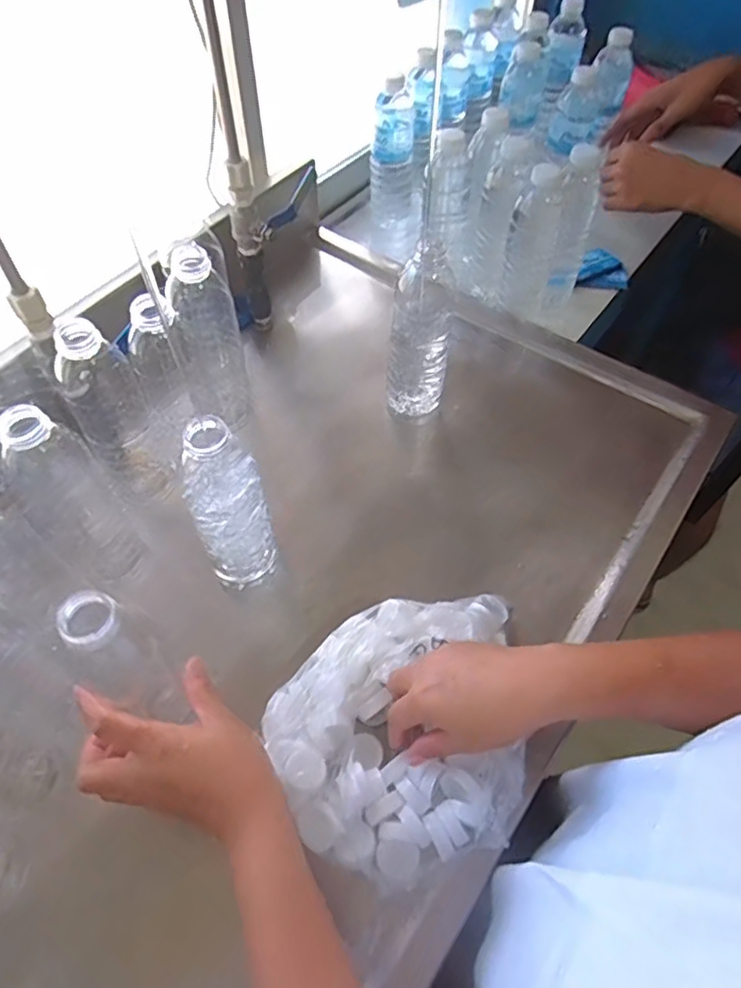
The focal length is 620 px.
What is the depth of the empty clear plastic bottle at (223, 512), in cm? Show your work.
Opposite edges: (200, 416), (252, 585)
Actual span: about 14.3 cm
Span in pixels = sqrt((252 - 200)^2 + (585 - 416)^2) = 177 px
Depth = focal length * actual span / span in pixels = 620 * 14.3 / 177 = 50.1 cm
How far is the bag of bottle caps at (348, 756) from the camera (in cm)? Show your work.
Opposite edges: (393, 598), (393, 888)
Actual span: about 22.6 cm
Span in pixels = 888 - 598 = 290 px
Depth = focal length * actual span / span in pixels = 620 * 22.6 / 290 = 48.3 cm
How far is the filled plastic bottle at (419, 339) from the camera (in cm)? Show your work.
Opposite edges: (428, 237), (412, 420)
Actual span: about 18.5 cm
Span in pixels = sqrt((428 - 412)^2 + (420 - 237)^2) = 184 px
Depth = focal length * actual span / span in pixels = 620 * 18.5 / 184 = 62.3 cm
